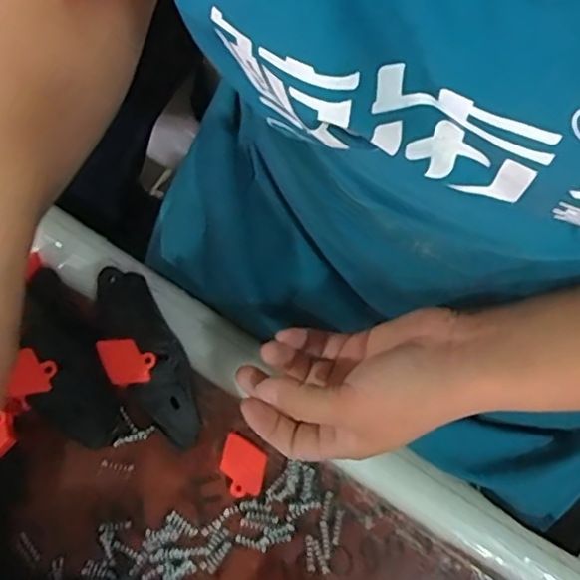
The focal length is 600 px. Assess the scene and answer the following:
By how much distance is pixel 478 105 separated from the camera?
200mm

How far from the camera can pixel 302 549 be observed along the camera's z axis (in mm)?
408

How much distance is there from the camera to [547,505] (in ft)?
1.342

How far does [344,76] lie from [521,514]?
0.339 metres

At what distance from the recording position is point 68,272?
1.468 ft

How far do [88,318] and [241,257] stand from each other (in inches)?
4.86

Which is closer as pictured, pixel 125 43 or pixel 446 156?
pixel 446 156

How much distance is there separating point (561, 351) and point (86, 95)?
282mm

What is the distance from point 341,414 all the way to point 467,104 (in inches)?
6.25

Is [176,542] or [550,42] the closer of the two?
[550,42]

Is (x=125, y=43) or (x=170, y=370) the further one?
(x=170, y=370)

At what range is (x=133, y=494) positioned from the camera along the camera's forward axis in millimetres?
422

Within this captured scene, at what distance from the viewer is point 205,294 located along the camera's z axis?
1.473ft

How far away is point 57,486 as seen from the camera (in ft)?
1.378

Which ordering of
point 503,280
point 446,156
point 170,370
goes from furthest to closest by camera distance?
1. point 170,370
2. point 503,280
3. point 446,156

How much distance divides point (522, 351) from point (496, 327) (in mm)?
17

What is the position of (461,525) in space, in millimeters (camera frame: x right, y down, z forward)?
(114, 157, 401)

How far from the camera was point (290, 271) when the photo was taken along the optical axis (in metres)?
0.424

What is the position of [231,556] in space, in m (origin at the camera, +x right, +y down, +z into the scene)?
(-0.040, 0.182, 0.412)

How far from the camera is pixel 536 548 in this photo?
39.5 centimetres

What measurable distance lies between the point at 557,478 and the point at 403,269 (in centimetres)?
18.1

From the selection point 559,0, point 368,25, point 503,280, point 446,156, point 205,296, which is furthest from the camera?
point 205,296

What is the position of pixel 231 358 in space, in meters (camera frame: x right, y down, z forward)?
(-0.041, 0.048, 0.425)
